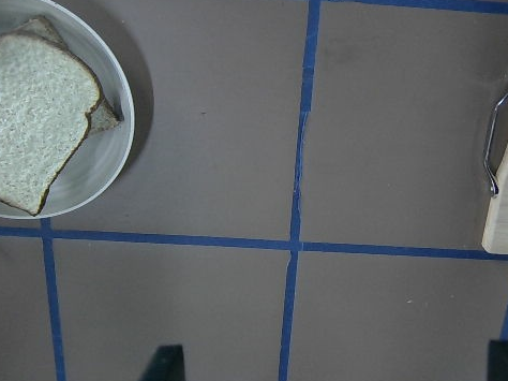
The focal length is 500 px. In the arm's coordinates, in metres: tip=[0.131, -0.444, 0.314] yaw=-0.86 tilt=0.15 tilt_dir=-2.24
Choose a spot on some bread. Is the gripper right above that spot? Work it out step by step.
Bread: pixel (26, 96)
Going straight down, the gripper lands at: (299, 148)
Error right in the image ≈ -0.223 m
Error up in the image ≈ 0.058 m
Image right, in the arm's axes = (cos(yaw), sin(yaw)) = (cos(-0.86), sin(-0.86)) = (0.652, -0.758)
Image up, in the arm's axes = (-sin(yaw), cos(yaw)) = (0.758, 0.652)
Move = error right × image right + error up × image up = -0.223 × (0.652, -0.758) + 0.058 × (0.758, 0.652) = (-0.101, 0.207) m
New position = tip + move = (0.131, -0.444) + (-0.101, 0.207) = (0.030, -0.237) m
Length of the move = √((-0.101)² + 0.207²) = 0.230 m
Lined up (within 0.02 m)? 0.230 ≥ 0.02, so no
